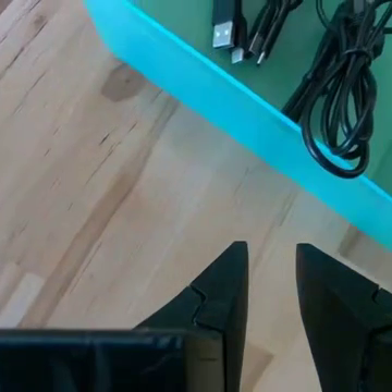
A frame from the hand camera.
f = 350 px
> What's the camera's distance to the point at [250, 54]? Give it in cm.
20.3 cm
> What's the depth to the point at [253, 336]? Give it in cm.
19.9 cm
> From this vantage point, how far off is the point at [40, 95]? Give it in cm.
19.0 cm
> Estimate the camera's range to the point at [212, 207]. Give it in cm.
20.2 cm
> Say the depth of the point at [109, 49]. Give it in cm.
19.5 cm
> Please determine how far apart the point at [253, 336] and the point at [109, 49] are. Give it in cm.
17.8 cm
> How much distance separates the camera from the point at [256, 358]? Give it in cm.
19.8 cm
> Tell me if the point at [56, 297] is nearer to the camera than 40 cm. Answer yes or no.
yes
